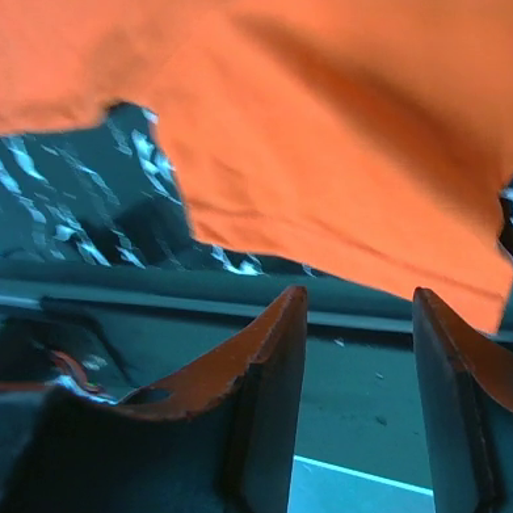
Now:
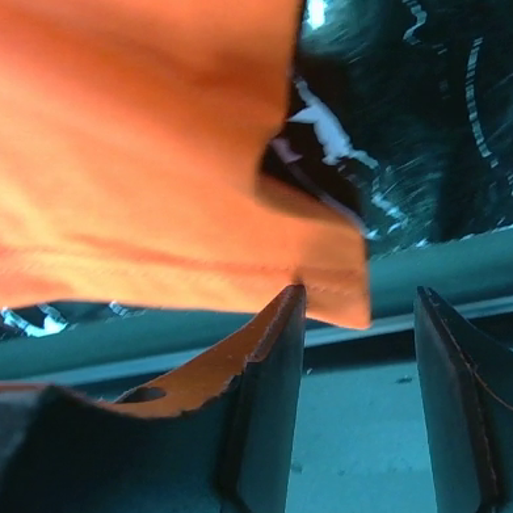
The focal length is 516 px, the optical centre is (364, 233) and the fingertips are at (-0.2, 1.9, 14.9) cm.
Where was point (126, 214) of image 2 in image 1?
[360, 217]
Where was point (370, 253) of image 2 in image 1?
out of view
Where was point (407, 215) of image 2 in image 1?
out of view
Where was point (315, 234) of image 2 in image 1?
[483, 263]
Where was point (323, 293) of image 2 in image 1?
[471, 302]
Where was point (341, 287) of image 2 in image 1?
[485, 302]
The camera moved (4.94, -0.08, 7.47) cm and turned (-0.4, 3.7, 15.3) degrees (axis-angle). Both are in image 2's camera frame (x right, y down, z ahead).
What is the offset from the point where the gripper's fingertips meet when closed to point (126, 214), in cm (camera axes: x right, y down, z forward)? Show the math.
Same point in image 1: (360, 217)
Lens distortion: small
With the camera's turn undone = (360, 217) rotated by (0.4, -3.7, -15.3) degrees = (322, 219)
Shift in x = 322 - 126 = 196 px
Pixels from centre = 322 - 364 = -42 px
Depth = (focal length × move right - pixels from centre × move ahead) / shift = (516 × 4.94 - (-42) × 7.47) / 196 = (2549.04 - (-313.74)) / 196 = 2862.78 / 196 = 14.6 cm
Right of the camera = (x - centre x) × depth / focal length = (126 - 364) × 14.6 / 516 = -6.7 cm
Down from the camera = (y - centre y) × depth / focal length = (214 - 233) × 14.6 / 516 = -0.5 cm
Offset = (right, down, depth) - fingertips = (-6.7, -0.5, 14.6) - (-0.2, 1.9, 14.9) = (-6.5, -2.4, -0.3) cm
Between the fingers? no
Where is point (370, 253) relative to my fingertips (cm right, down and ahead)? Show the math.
Same point in image 1: out of view, so can't triangulate
Depth by eye ≈ 14.0 cm
Right of the camera = (x - centre x) × depth / focal length = (370 - 364) × 14.0 / 516 = 0.2 cm
Down from the camera = (y - centre y) × depth / focal length = (253 - 233) × 14.0 / 516 = 0.5 cm
Offset = (right, down, depth) - fingertips = (0.2, 0.5, 14.0) - (-0.2, 1.9, 14.9) = (0.4, -1.4, -0.9) cm
Between the fingers? maybe
